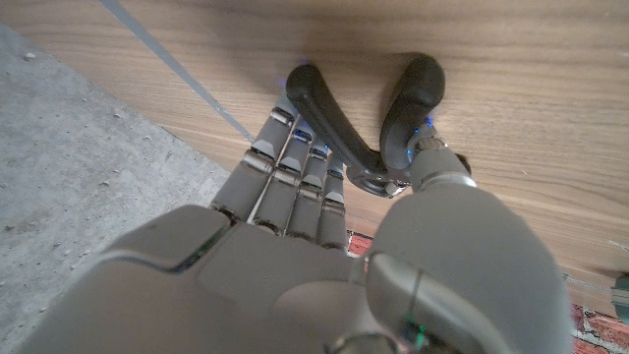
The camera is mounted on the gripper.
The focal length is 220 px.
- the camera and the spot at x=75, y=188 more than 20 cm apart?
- Yes
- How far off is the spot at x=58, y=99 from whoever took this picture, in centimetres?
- It's roughly 27.1 cm from the lens.
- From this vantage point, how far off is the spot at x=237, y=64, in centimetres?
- Its depth is about 15.2 cm.
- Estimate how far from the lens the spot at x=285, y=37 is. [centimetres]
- Roughly 11.8 cm from the viewpoint.
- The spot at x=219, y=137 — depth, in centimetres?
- Looks like 31.0 cm.
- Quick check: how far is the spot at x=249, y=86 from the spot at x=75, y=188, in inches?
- About 12.8 in apart.
